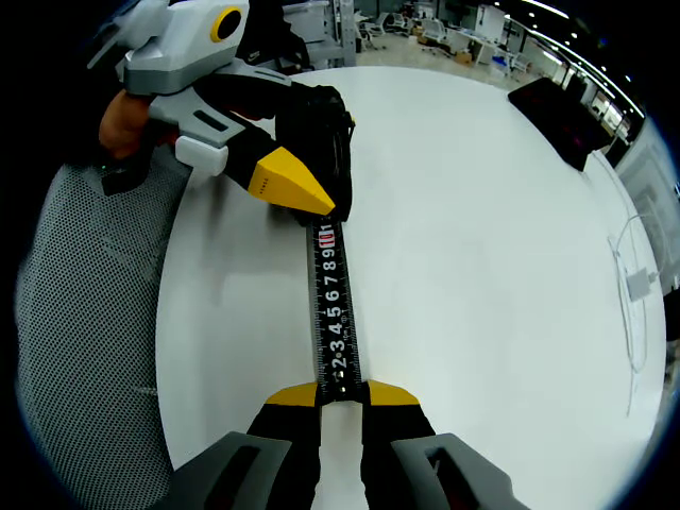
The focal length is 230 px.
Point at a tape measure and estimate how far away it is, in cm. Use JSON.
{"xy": [338, 371], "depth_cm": 10.6}
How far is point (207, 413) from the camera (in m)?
0.116
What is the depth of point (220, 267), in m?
0.156
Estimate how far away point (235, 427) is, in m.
0.113
